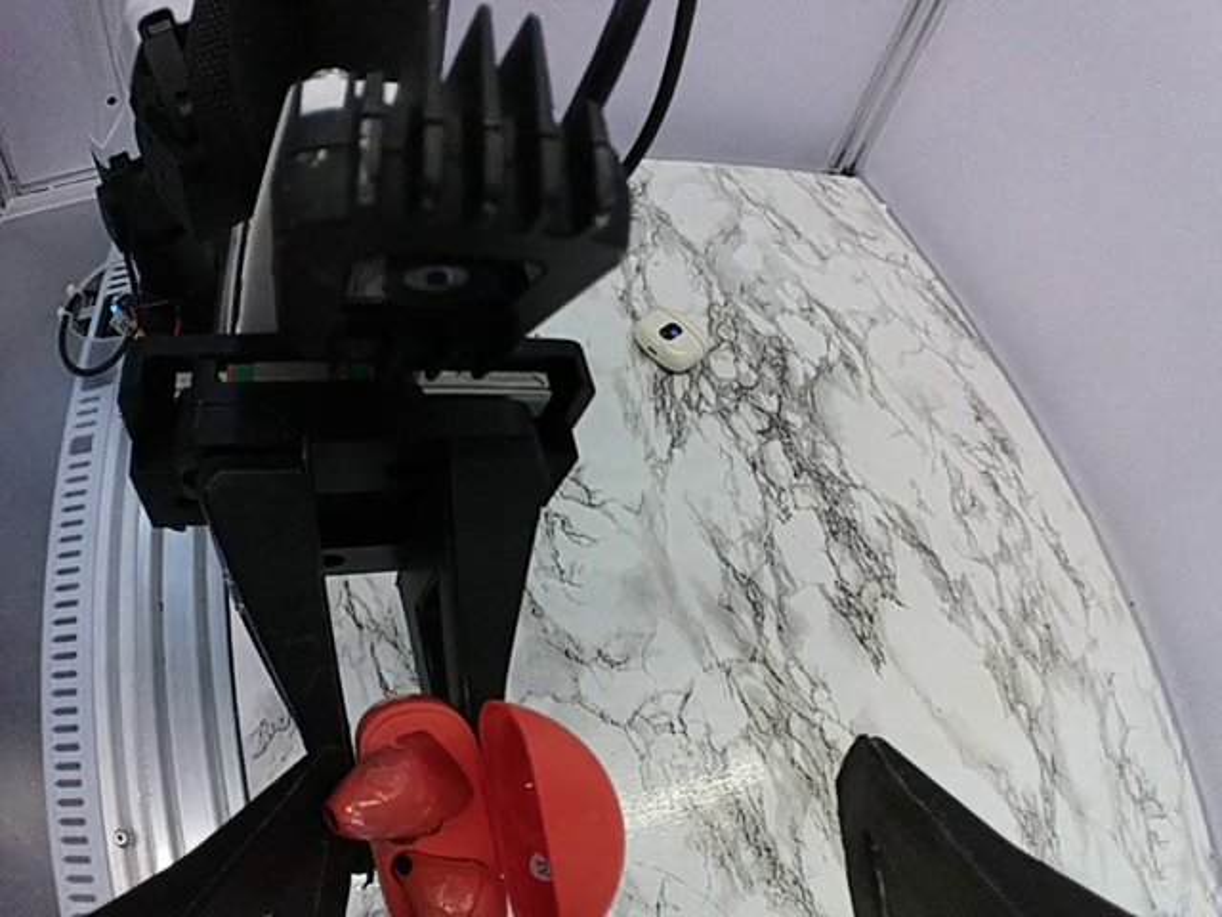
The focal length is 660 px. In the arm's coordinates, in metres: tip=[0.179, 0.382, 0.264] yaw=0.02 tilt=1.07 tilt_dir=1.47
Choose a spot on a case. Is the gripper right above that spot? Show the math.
Case: pixel (545, 833)
Where the gripper would land: (602, 788)
Gap right in the image ≈ -0.009 m
Gap up in the image ≈ -0.008 m
Image right, in the arm's axes = (cos(yaw), sin(yaw)) = (cos(0.02), sin(0.02)) = (1.000, 0.020)
Image up, in the arm's axes = (-sin(yaw), cos(yaw)) = (-0.020, 1.000)
Move = gap right × image right + gap up × image up = -0.009 × (1.000, 0.020) + (-0.008) × (-0.020, 1.000) = (-0.009, -0.008) m
Target = tip + move = (0.179, 0.382) + (-0.009, -0.008) = (0.170, 0.374) m
Distance to move = √((-0.009)² + (-0.008)²) = 0.012 m
Lined up (within 0.02 m)? 0.012 < 0.02, so yes
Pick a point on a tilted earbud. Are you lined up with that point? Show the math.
Tilted earbud: pixel (392, 788)
Where the gripper would land: (602, 788)
Gap right in the image ≈ -0.032 m
Gap up in the image ≈ -0.002 m
Image right, in the arm's axes = (cos(yaw), sin(yaw)) = (cos(0.02), sin(0.02)) = (1.000, 0.020)
Image up, in the arm's axes = (-sin(yaw), cos(yaw)) = (-0.020, 1.000)
Move = gap right × image right + gap up × image up = -0.032 × (1.000, 0.020) + (-0.002) × (-0.020, 1.000) = (-0.032, -0.003) m
Target = tip + move = (0.179, 0.382) + (-0.032, -0.003) = (0.147, 0.379) m
Distance to move = √((-0.032)² + (-0.003)²) = 0.032 m
Lined up (within 0.02 m)? 0.032 ≥ 0.02, so no
